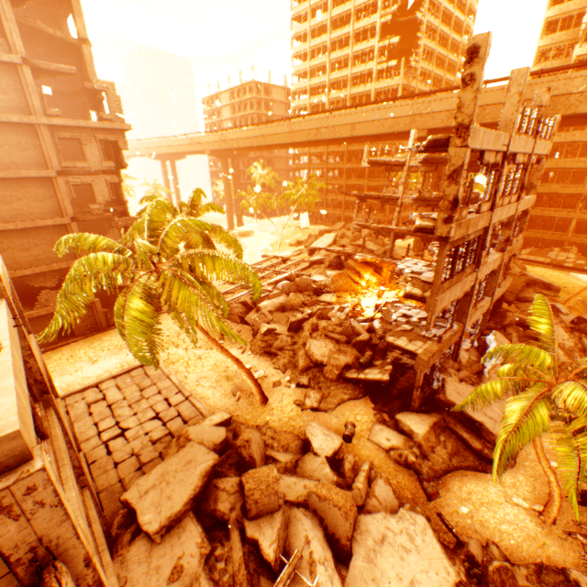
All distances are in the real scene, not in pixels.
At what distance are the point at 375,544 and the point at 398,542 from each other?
2.85 ft

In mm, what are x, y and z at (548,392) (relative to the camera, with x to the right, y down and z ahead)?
(7005, 2714, 8078)

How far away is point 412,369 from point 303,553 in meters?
12.0

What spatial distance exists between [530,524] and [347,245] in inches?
1265

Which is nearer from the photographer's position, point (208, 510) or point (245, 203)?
point (208, 510)

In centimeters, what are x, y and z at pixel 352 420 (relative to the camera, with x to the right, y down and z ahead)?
(303, 651, 1505)

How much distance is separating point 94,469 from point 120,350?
36.3 ft

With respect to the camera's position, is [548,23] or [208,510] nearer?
[208,510]

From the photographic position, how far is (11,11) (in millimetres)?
16750

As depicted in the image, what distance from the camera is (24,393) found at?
413 centimetres

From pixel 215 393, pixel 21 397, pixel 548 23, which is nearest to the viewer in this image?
pixel 21 397

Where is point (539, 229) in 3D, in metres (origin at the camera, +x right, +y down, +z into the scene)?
(34.30, -8.88, 40.88)

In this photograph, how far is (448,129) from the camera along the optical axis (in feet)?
110

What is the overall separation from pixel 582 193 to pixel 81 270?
5230 cm

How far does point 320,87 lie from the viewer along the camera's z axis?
2379 inches

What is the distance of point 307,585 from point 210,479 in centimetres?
430

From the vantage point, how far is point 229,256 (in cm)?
1264

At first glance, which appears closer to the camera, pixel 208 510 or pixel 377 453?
pixel 208 510

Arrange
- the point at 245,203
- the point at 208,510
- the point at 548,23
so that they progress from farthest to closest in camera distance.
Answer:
1. the point at 245,203
2. the point at 548,23
3. the point at 208,510

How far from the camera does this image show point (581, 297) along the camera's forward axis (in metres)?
28.4

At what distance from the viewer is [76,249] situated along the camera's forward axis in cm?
1168

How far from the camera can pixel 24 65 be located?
692 inches

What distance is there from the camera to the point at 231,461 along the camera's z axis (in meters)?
11.8
